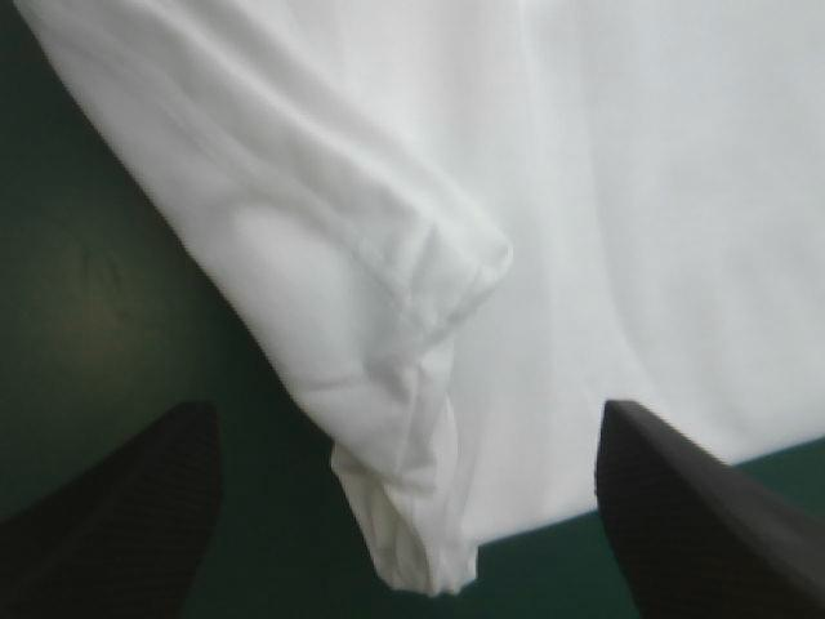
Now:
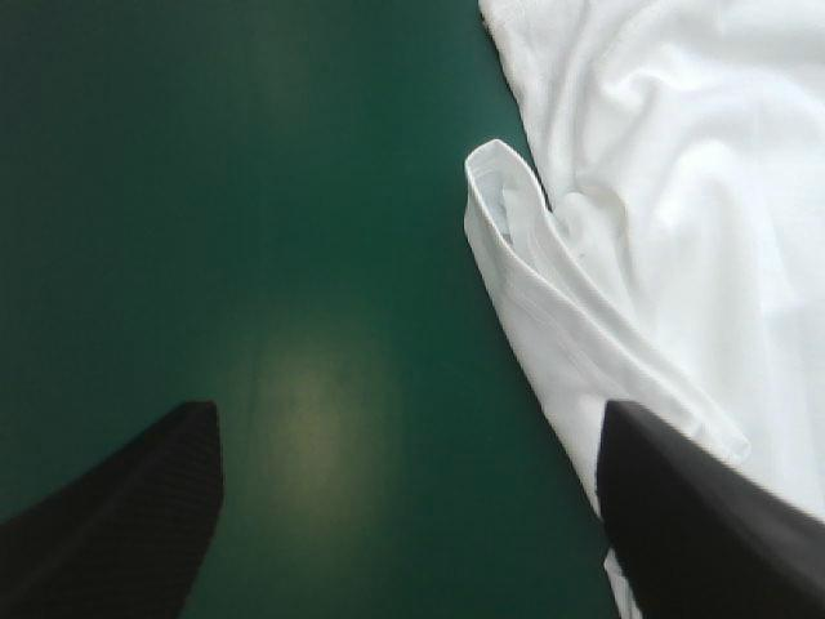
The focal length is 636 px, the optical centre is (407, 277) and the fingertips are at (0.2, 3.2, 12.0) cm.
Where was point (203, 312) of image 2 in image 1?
out of view
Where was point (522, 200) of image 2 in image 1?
out of view
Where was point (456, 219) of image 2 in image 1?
out of view
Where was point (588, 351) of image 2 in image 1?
[220, 117]
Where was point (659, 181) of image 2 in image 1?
out of view
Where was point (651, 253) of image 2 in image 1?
out of view
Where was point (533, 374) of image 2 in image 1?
[148, 182]
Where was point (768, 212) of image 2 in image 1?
out of view
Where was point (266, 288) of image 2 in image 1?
out of view
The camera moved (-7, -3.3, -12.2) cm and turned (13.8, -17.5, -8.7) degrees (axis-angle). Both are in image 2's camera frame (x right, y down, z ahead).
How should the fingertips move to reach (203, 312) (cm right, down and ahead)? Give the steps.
Same point in image 1: out of view, so can't triangulate
Depth ≈ 36.0 cm
Right of the camera = (x - centre x) · depth / focal length = (203 - 407) · 36.0 / 636 = -11.5 cm
Down from the camera = (y - centre y) · depth / focal length = (312 - 277) · 36.0 / 636 = 2.0 cm
Offset = (right, down, depth) - fingertips = (-11.5, 2.0, 36.0) - (0.2, 3.2, 12.0) = (-11.7, -1.2, 24.0) cm
Between the fingers? no
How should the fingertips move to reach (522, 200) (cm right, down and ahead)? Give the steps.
Same point in image 1: out of view, so can't triangulate
Depth ≈ 30.3 cm
Right of the camera = (x - centre x) · depth / focal length = (522 - 407) · 30.3 / 636 = 5.5 cm
Down from the camera = (y - centre y) · depth / focal length = (200 - 277) · 30.3 / 636 = -3.7 cm
Offset = (right, down, depth) - fingertips = (5.5, -3.7, 30.3) - (0.2, 3.2, 12.0) = (5.3, -6.9, 18.3) cm
Between the fingers? no
